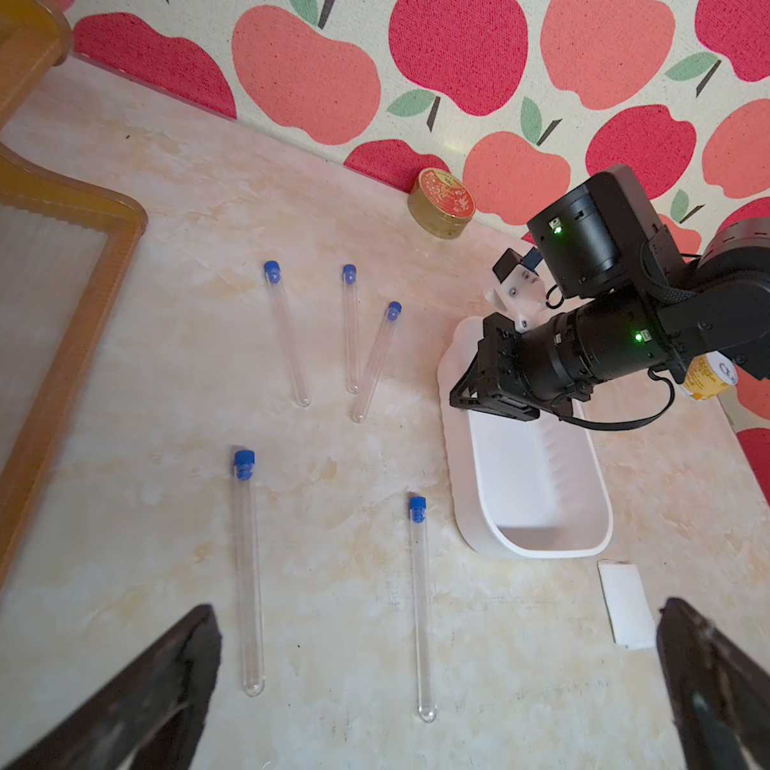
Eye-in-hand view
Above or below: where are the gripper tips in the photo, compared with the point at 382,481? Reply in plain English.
In the photo, the gripper tips are below the point at 382,481.

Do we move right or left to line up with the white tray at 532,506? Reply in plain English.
The white tray? right.

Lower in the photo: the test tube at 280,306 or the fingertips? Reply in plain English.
The fingertips are lower in the photo.

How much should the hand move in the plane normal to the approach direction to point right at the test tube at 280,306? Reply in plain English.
In the tool frame, pointing the fingers straight at the test tube at 280,306 calls for a shift of 0.16 m to the left and 0.05 m down.

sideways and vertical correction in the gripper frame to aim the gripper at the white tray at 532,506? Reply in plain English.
Move the gripper 0.11 m to the right and 0.24 m down.

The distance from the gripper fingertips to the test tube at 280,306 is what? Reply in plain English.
It measures 0.41 m.

